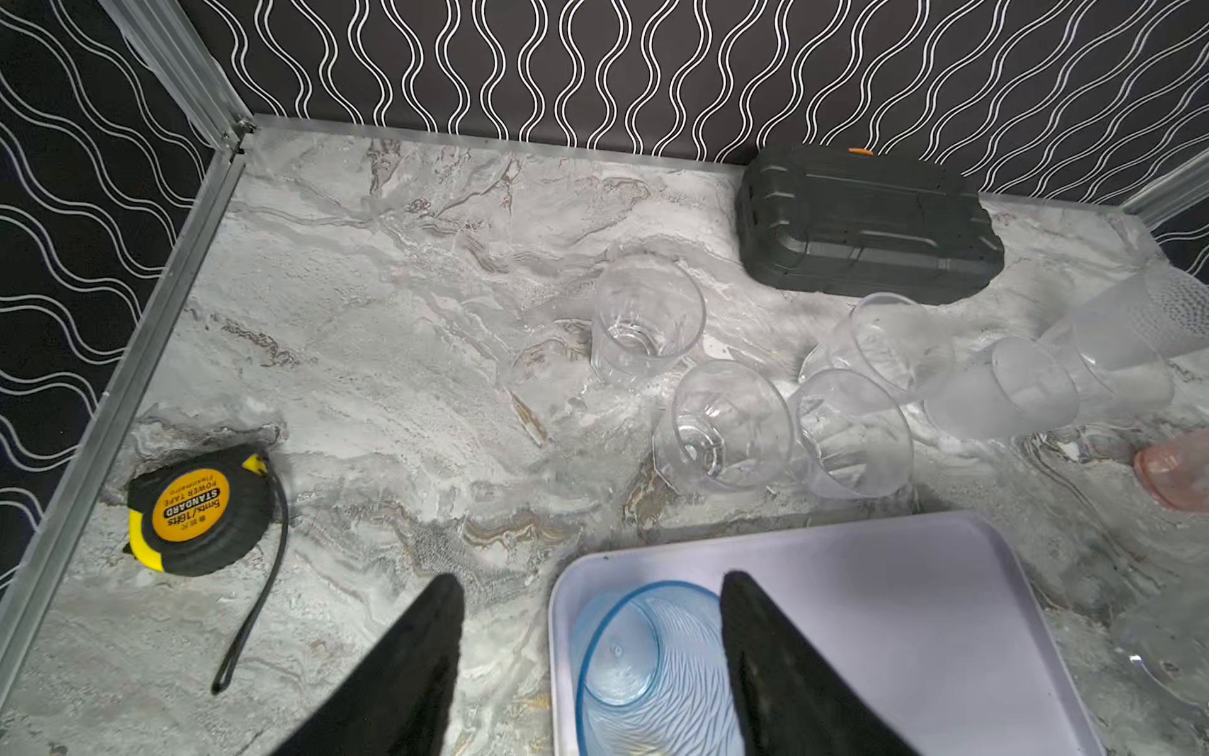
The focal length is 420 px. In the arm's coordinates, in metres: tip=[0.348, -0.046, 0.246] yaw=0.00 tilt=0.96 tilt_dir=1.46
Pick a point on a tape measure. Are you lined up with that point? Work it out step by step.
Tape measure: pixel (196, 510)
Going straight down, the gripper lands at: (546, 595)
Gap right in the image ≈ -0.218 m
Gap up in the image ≈ 0.044 m
Image right, in the arm's axes = (cos(yaw), sin(yaw)) = (cos(0.00), sin(0.00)) = (1.000, 0.000)
Image up, in the arm's axes = (-sin(yaw), cos(yaw)) = (0.000, 1.000)
Move = gap right × image right + gap up × image up = -0.218 × (1.000, 0.000) + 0.044 × (0.000, 1.000) = (-0.218, 0.044) m
Target = tip + move = (0.348, -0.046) + (-0.218, 0.044) = (0.130, -0.002) m
Distance to move = √((-0.218)² + 0.044²) = 0.222 m
Lined up (within 0.02 m)? 0.222 ≥ 0.02, so no
